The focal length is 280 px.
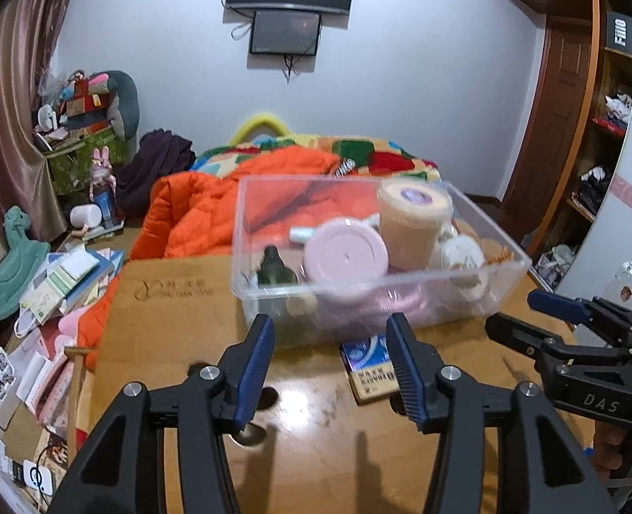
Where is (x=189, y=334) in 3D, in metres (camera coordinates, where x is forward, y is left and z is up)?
(0.206, 0.106, -0.064)

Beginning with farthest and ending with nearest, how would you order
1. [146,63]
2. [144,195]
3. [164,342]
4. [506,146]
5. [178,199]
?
1. [506,146]
2. [146,63]
3. [144,195]
4. [178,199]
5. [164,342]

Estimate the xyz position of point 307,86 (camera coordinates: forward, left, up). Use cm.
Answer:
(147.5, 6.4, 105.8)

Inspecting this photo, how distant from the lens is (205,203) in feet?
1.281

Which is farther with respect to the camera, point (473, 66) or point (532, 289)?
point (473, 66)

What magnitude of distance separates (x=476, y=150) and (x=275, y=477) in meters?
2.447

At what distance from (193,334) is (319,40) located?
5.732ft

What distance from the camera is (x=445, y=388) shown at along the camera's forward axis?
0.224ft

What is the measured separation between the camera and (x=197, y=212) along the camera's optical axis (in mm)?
373

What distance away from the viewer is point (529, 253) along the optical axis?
4.170 feet

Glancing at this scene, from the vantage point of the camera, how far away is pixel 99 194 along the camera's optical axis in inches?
29.92

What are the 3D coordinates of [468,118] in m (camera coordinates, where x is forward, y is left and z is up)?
(1.702, -1.170, 1.078)

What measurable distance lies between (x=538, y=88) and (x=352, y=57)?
1626 mm

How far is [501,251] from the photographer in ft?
0.767

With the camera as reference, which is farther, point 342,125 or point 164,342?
point 342,125

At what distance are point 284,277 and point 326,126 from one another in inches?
66.61

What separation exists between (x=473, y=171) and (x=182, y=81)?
234.7 cm

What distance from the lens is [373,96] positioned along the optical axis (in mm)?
1563

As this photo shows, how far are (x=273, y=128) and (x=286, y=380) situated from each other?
1.700 m

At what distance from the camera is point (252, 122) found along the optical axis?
61.11 inches

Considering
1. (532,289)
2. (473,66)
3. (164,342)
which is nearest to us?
(164,342)

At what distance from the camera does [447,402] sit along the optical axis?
65mm
